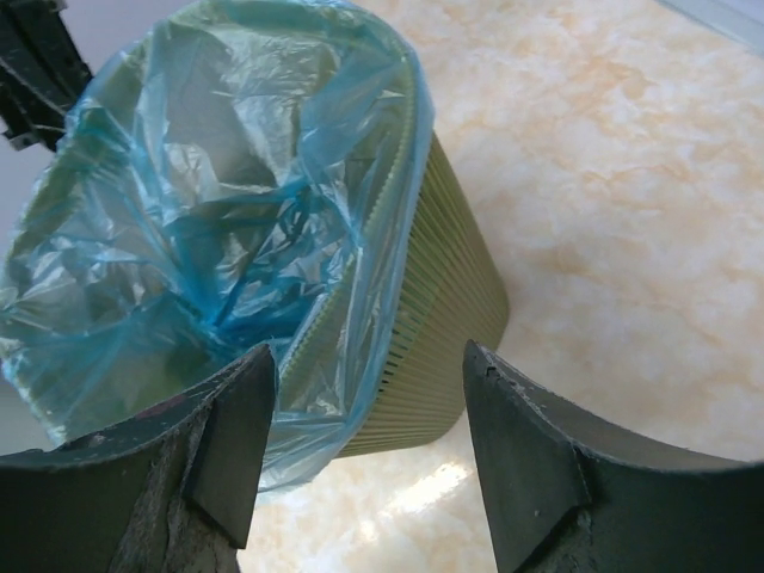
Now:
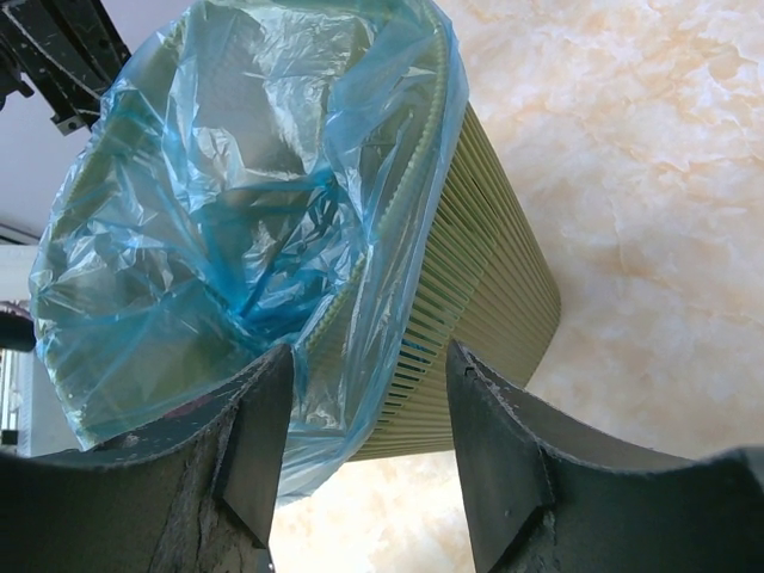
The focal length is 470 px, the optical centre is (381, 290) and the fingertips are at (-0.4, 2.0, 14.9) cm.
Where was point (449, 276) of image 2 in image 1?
[418, 275]
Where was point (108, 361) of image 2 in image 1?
[83, 376]
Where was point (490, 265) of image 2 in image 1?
[452, 265]
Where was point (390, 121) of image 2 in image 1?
[370, 137]
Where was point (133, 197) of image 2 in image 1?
[101, 211]
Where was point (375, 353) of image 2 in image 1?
[368, 344]
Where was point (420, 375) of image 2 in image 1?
[395, 368]
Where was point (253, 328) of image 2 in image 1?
[228, 337]
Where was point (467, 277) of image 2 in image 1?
[433, 277]
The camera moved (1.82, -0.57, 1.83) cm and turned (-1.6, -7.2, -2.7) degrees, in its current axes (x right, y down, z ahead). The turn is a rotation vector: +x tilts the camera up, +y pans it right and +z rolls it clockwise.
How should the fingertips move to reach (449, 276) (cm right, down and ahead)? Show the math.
Match in image 1: (418, 275)
Lens distortion: small
Corrected for the turn = (418, 275) rotated by (1.6, 7.2, 2.7) degrees = (479, 265)
Shift in x = 479 - 449 = 30 px
Pixels from centre = 479 - 381 = 98 px
Depth = (focal length * move right - pixels from centre * move ahead) / shift = (470 * 1.82 - 98 * 1.83) / 30 = (855.4 - 179.34) / 30 = 676.06 / 30 = 22.5 cm
Right of the camera = (x - centre x) * depth / focal length = (449 - 381) * 22.5 / 470 = 3.3 cm
Down from the camera = (y - centre y) * depth / focal length = (276 - 290) * 22.5 / 470 = -0.7 cm
From the fingertips = (right, down, depth) - fingertips = (3.3, -0.7, 22.5) - (-0.4, 2.0, 14.9) = (3.7, -2.7, 7.6) cm
Between the fingers? no
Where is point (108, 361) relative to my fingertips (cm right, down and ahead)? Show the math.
Match in image 1: (83, 376)
Lens distortion: small
Corrected for the turn = (83, 376) rotated by (1.6, 7.2, 2.7) degrees = (158, 345)
Shift in x = 158 - 108 = 50 px
Pixels from centre = 158 - 381 = -223 px
Depth = (focal length * move right - pixels from centre * move ahead) / shift = (470 * 1.82 - (-223) * 1.83) / 50 = (855.4 - (-408.09)) / 50 = 1263.49 / 50 = 25.3 cm
Right of the camera ~ -15.0 cm
Down from the camera ~ 3.8 cm
From the fingertips = (right, down, depth) - fingertips = (-15.0, 3.8, 25.3) - (-0.4, 2.0, 14.9) = (-14.6, 1.8, 10.4) cm
Between the fingers? no
